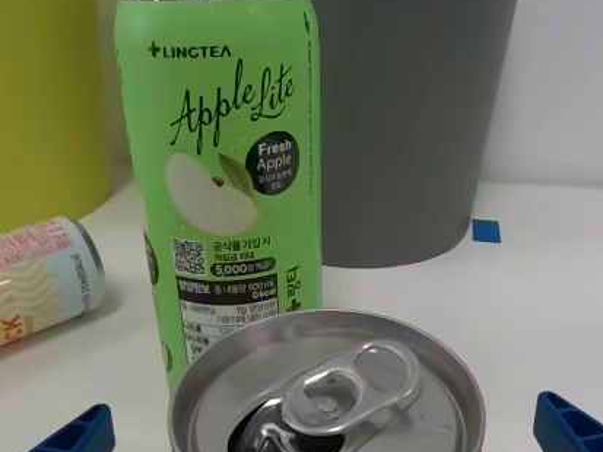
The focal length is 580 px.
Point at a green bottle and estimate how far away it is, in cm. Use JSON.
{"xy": [218, 64], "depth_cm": 15.4}
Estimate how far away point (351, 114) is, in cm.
30.3
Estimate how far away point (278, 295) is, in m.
0.192
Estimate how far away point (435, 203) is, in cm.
34.5
